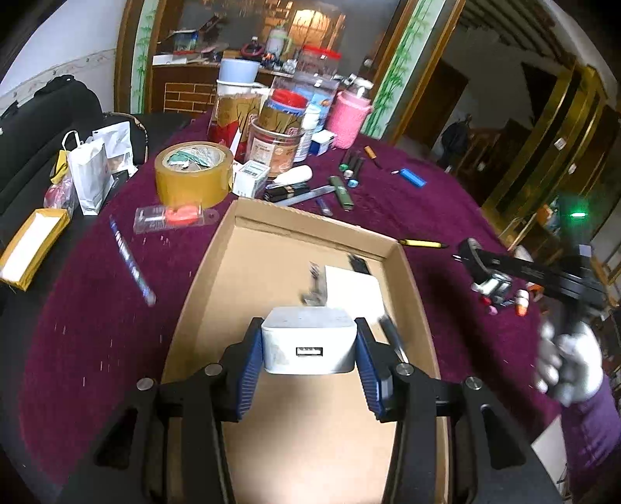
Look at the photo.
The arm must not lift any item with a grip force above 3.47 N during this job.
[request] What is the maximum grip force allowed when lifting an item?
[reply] 3.47 N
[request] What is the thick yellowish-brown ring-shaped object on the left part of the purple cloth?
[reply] A roll of tape
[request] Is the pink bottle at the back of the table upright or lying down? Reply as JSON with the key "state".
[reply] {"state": "upright"}
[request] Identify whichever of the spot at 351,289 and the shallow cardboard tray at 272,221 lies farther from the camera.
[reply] shallow cardboard tray
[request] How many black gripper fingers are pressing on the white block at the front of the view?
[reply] Two
